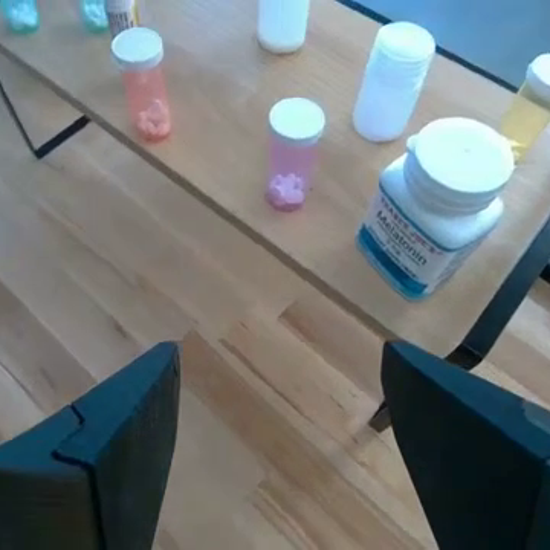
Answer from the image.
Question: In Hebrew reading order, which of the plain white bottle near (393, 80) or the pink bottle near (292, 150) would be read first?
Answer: the plain white bottle

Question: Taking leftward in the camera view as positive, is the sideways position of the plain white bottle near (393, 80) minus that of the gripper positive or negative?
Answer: negative

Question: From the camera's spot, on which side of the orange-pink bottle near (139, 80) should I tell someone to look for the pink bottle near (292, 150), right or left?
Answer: right

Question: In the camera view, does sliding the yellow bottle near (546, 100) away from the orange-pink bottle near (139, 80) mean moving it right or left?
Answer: right

